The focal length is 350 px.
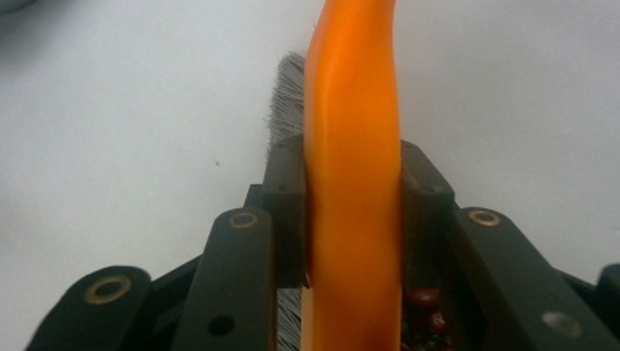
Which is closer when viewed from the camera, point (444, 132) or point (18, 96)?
point (444, 132)

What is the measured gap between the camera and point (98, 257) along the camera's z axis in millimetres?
174

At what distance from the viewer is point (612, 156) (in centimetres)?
10.8

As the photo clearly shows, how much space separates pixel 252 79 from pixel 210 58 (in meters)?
0.025

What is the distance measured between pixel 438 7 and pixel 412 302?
10.5 centimetres

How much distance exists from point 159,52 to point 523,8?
0.156m

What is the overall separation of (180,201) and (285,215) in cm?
10.7

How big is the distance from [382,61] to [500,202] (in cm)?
7.7

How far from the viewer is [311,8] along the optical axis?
0.145 m

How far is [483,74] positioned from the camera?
0.400ft

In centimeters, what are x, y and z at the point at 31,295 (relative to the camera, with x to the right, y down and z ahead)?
(-14.7, 6.3, 18.7)

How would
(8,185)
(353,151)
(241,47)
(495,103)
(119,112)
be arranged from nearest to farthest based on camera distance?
(353,151) < (495,103) < (241,47) < (119,112) < (8,185)

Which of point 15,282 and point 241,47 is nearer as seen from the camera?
point 241,47

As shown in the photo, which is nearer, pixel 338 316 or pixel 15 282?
pixel 338 316

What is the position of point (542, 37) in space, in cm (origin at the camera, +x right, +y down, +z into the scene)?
(8.0, -4.7, 11.7)

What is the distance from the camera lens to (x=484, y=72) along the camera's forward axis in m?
0.122

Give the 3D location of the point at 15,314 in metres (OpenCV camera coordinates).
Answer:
(-0.157, 0.074, 0.189)

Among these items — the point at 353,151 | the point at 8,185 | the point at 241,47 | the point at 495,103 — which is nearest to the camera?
the point at 353,151

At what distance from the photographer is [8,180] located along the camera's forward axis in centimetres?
19.8

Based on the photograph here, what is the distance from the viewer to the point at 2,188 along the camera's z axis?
7.82 inches

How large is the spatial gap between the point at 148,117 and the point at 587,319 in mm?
175

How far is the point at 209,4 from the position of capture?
0.161 m

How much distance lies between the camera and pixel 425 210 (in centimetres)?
7.2
